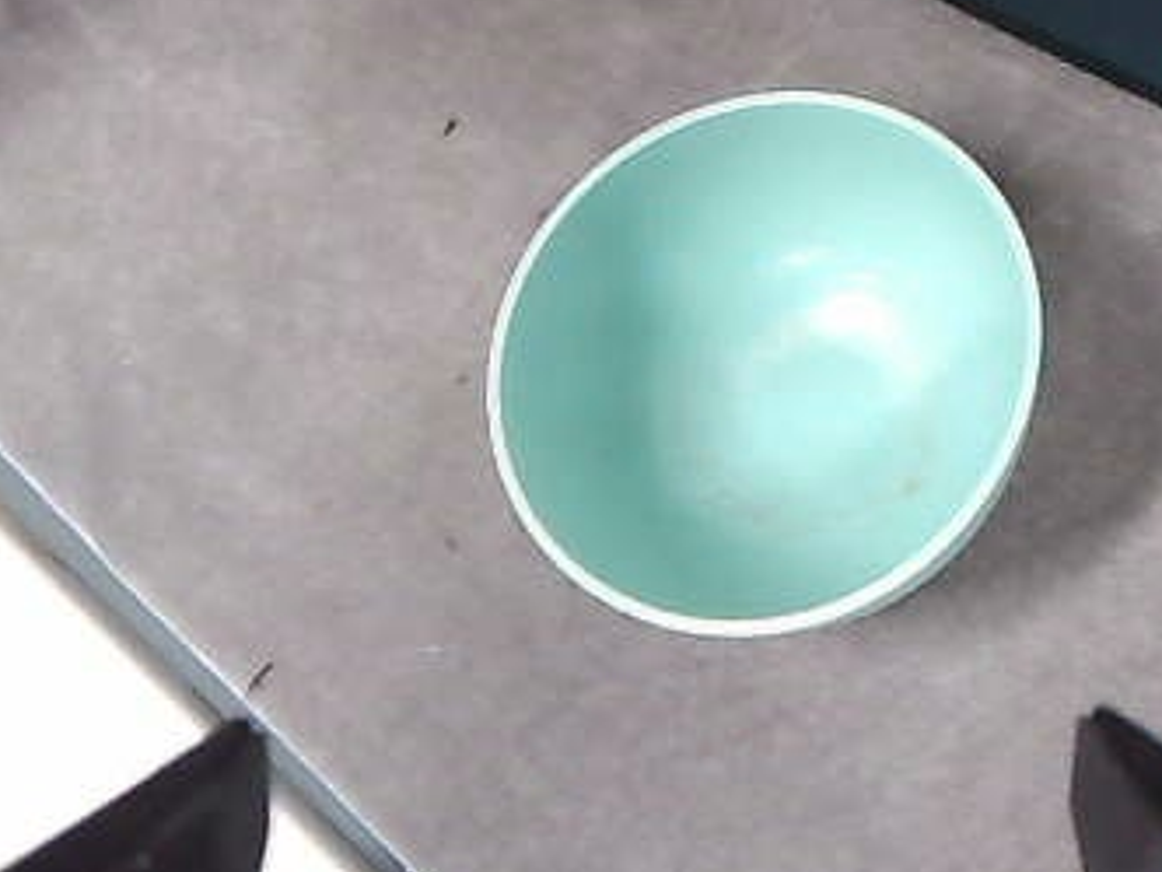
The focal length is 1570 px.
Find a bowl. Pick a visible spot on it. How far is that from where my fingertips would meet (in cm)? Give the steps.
Where the fingertips would meet: at (681, 766), depth ≈ 12.3 cm
Bowl: at (768, 337), depth ≈ 38.1 cm
Forward = object depth − fingertip depth = 38.1 − 12.3 = 25.8 cm
Right of the fingertips ≈ 2.3 cm
Down from the fingertips ≈ -4.2 cm
Straight-line distance = √(forward² + right² + down²) = √(25.8² + 2.3² + (-4.2)²) = 26.2 cm
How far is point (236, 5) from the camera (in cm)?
48.3
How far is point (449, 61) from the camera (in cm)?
44.8
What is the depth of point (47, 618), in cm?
43.0
